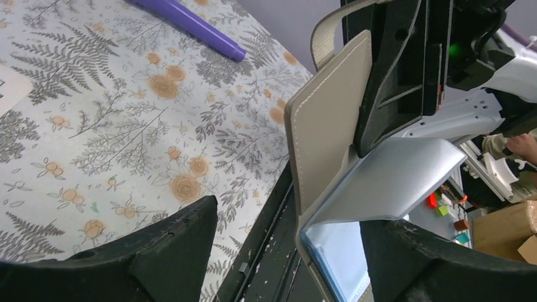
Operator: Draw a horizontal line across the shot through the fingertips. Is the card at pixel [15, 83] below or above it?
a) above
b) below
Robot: a) above
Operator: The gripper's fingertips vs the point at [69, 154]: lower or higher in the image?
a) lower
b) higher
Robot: a) lower
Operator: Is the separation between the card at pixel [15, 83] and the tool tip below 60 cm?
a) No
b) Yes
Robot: b) Yes
